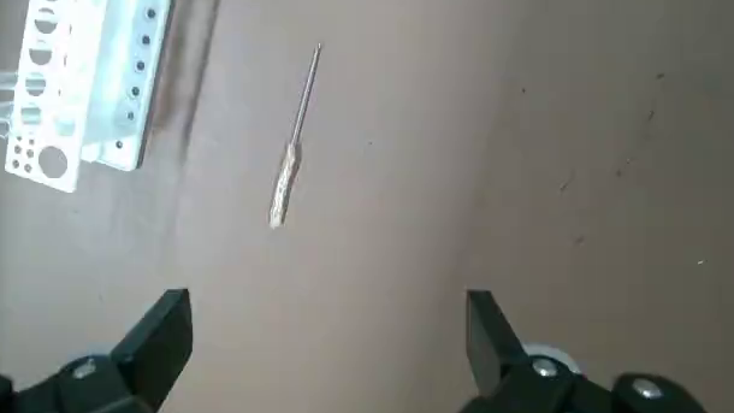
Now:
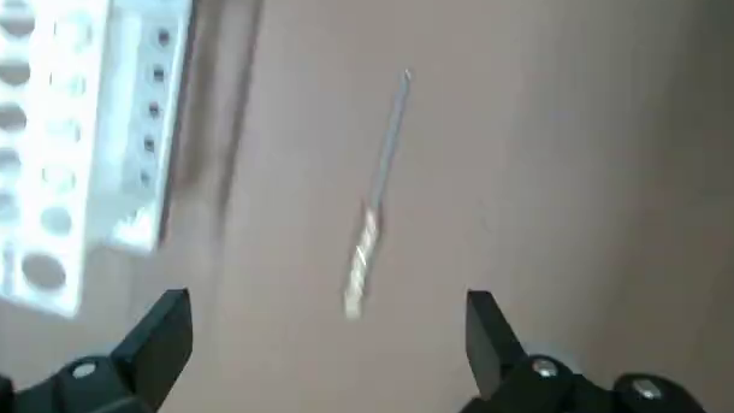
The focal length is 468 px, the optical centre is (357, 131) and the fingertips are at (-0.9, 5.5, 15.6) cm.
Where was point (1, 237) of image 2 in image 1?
[27, 136]
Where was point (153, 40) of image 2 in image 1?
[144, 15]
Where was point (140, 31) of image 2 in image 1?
[135, 8]
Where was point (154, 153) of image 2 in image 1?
[138, 98]
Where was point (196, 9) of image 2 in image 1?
out of view
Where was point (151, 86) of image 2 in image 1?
[140, 48]
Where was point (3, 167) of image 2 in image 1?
[33, 88]
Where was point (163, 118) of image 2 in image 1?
[146, 73]
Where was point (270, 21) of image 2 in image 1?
[226, 8]
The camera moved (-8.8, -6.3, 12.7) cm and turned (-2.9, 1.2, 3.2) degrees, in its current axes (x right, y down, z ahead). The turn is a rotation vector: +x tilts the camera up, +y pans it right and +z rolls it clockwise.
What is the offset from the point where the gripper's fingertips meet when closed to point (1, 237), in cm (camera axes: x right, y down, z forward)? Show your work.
Match in image 1: (27, 136)
Lens distortion: small
Without the rotation = (27, 136) rotated by (2.9, -1.2, -3.2) degrees = (12, 131)
Shift in y = 131 - 237 = -106 px
Pixels from centre = 131 - 131 = 0 px
Depth = (focal length * move down - pixels from centre * move ahead) / shift = (468 * (-6.3) - 0 * 12.7) / (-106) = (-2948.4 - 0) / (-106) = -2948.4 / (-106) = 27.8 cm
Right of the camera ≈ -21.4 cm
Down from the camera ≈ 6.4 cm
From the fingertips = (right, down, depth) - fingertips = (-21.4, 6.4, 27.8) - (-0.9, 5.5, 15.6) = (-20.5, 0.9, 12.2) cm
If I closed now, would that point be between the fingertips? no
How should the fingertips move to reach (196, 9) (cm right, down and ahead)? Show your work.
Match in image 1: out of view, so can't triangulate
Estimated depth ≈ 33.3 cm
Right of the camera = (x - centre x) * depth / focal length = (196 - 357) * 33.3 / 468 = -11.5 cm
Down from the camera = (y - centre y) * depth / focal length = (9 - 131) * 33.3 / 468 = -8.7 cm
From the fingertips = (right, down, depth) - fingertips = (-11.5, -8.7, 33.3) - (-0.9, 5.5, 15.6) = (-10.6, -14.2, 17.7) cm
If I closed now, would that point be between the fingertips? no
